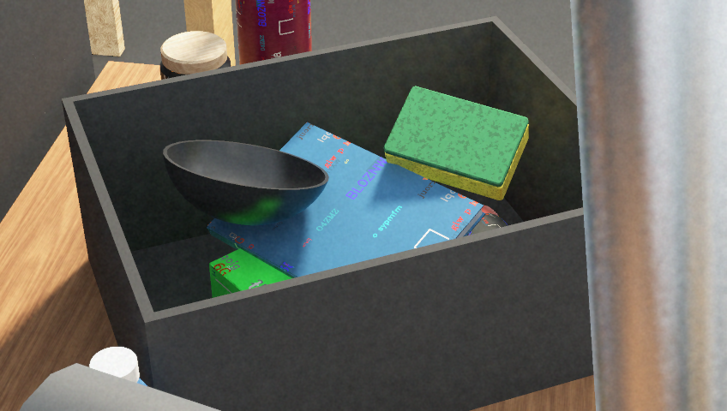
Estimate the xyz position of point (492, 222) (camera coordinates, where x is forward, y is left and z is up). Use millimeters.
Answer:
(1089, -111, -14)

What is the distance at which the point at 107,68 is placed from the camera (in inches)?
56.19

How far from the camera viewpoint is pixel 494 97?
1.19m

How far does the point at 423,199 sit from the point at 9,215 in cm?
42.8

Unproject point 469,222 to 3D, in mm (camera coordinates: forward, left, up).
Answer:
(994, -83, -13)

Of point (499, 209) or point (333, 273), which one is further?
point (499, 209)

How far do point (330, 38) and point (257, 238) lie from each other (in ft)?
8.04

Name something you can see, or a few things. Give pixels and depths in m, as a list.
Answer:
- bowl (244, 172): 1.070 m

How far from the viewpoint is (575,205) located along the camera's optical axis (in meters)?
1.08

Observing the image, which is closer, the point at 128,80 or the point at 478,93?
the point at 478,93

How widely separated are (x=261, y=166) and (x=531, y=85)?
248 millimetres

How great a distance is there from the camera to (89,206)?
1.02m

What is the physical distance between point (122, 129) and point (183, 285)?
148 millimetres

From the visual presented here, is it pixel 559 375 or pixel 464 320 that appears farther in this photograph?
pixel 559 375

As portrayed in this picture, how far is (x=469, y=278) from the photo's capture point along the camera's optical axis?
91.0 centimetres

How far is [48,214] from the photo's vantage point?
1204mm

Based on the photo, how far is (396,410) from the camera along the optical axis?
0.96m

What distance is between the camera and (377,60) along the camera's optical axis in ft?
3.72
